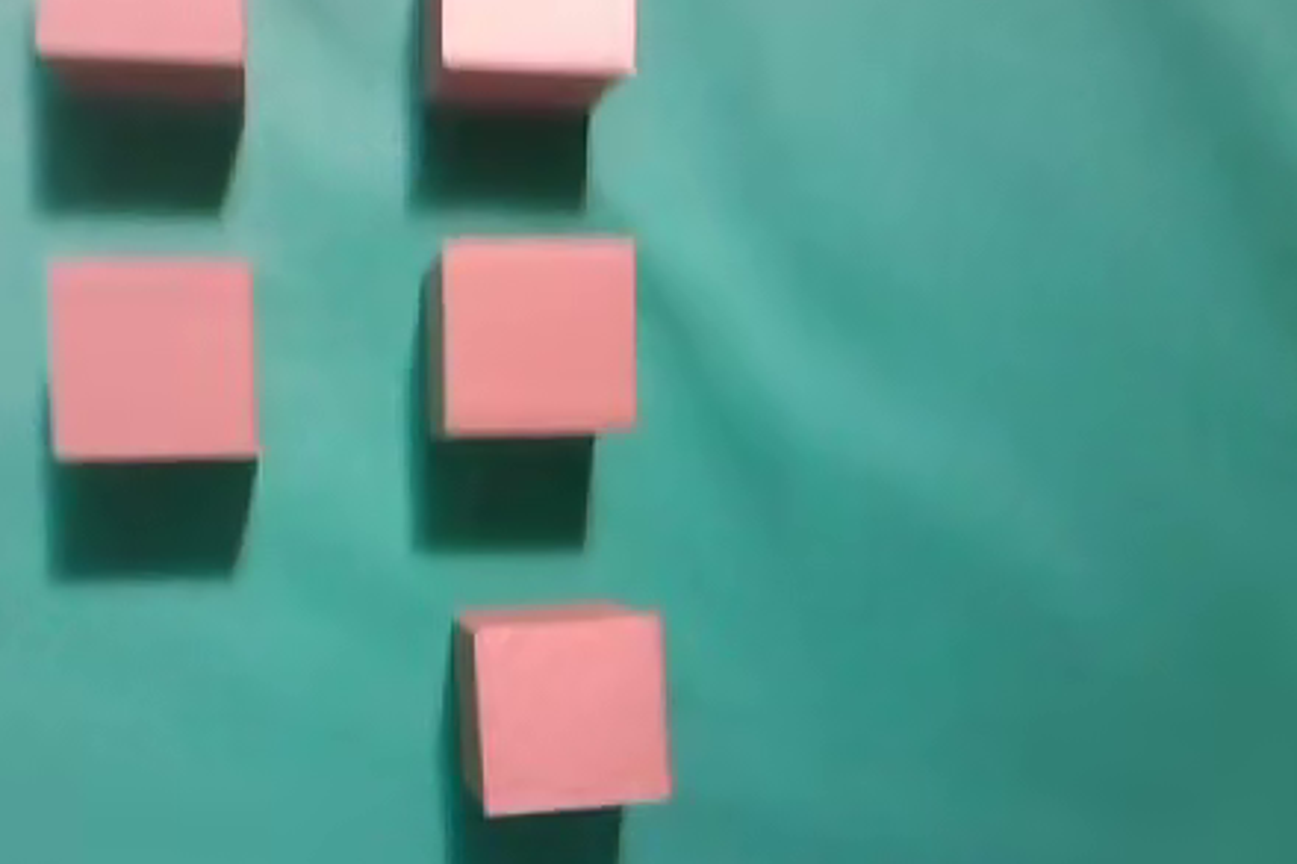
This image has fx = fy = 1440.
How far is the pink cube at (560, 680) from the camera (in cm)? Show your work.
True span ~ 3.1 cm
Edge pixels: (556, 609), (569, 809)
Span in pixels = sqrt((569 - 556)**2 + (809 - 609)**2) = 200 px
Depth = focal length * true span / span in pixels = 1440 * 3.1 / 200 = 22.3 cm
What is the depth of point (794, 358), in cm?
25.6
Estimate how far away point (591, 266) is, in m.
0.22
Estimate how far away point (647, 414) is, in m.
0.25
